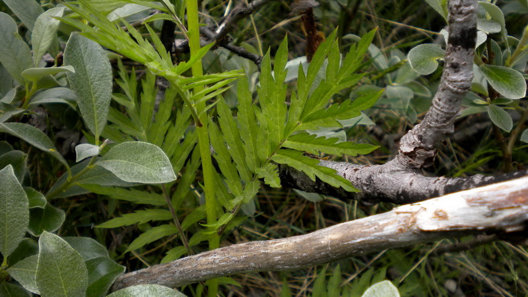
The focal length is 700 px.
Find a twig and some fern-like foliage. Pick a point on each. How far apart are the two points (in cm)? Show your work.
Twig: pixel (466, 244), depth ≈ 46.3 cm
Fern-like foliage: pixel (291, 123), depth ≈ 33.5 cm
Offset across the image ≈ 14.3 cm
Depth offset = 46.3 − 33.5 = 12.8 cm
Total distance = √(offset across the image² + depth offset²) = √(14.3² + 12.8²) = 19.2 cm
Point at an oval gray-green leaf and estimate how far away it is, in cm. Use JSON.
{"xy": [90, 80], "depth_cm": 34.8}
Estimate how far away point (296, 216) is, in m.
0.53
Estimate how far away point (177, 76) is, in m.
0.29
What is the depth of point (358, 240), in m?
0.28
